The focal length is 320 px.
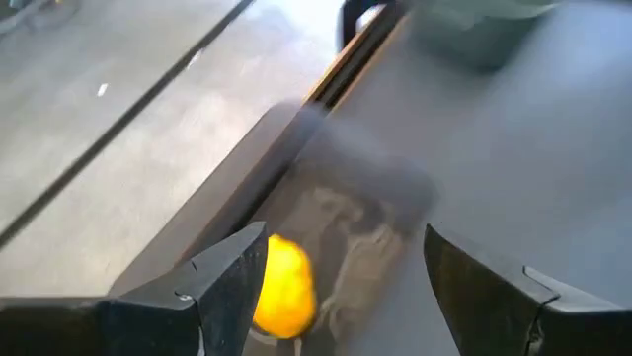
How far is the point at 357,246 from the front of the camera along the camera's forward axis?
275 millimetres

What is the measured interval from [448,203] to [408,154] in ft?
0.198

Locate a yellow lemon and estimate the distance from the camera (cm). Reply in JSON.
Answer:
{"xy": [281, 288], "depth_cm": 22.0}

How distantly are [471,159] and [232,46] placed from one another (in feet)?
5.398

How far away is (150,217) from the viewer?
1272 millimetres

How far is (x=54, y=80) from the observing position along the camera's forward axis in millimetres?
1717

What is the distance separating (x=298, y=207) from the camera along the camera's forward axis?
0.977ft

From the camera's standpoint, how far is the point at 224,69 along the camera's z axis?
159.9 centimetres

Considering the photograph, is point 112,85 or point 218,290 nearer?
point 218,290

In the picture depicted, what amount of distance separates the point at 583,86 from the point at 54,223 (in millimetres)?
1702

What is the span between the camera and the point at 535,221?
0.875 feet

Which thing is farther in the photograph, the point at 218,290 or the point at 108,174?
the point at 108,174

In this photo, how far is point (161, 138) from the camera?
1444mm

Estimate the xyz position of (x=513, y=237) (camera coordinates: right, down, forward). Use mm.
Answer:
(161, 46, 263)

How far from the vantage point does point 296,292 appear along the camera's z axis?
0.224 metres

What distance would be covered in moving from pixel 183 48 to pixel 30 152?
2.908 ft

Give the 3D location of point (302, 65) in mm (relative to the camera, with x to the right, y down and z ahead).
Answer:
(-79, -562, 1549)

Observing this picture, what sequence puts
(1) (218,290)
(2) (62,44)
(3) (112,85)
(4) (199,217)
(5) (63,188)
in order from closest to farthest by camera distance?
(1) (218,290)
(4) (199,217)
(5) (63,188)
(3) (112,85)
(2) (62,44)
